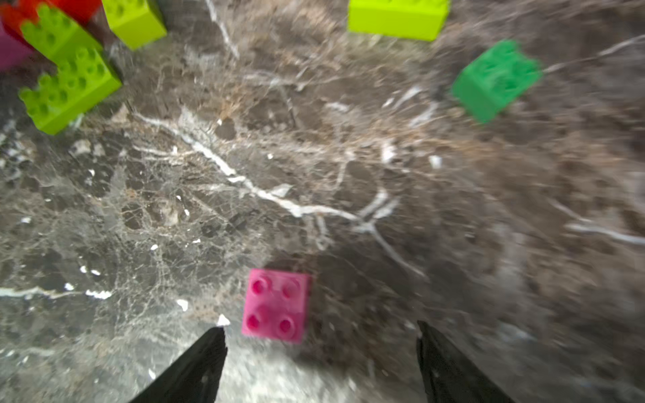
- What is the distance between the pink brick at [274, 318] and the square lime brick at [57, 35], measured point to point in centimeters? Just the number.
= 24.4
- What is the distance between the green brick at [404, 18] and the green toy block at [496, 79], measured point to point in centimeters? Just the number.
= 7.1
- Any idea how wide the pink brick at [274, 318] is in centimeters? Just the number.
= 3.2
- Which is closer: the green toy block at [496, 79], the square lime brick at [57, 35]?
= green toy block
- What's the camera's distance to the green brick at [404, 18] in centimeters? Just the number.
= 15.4
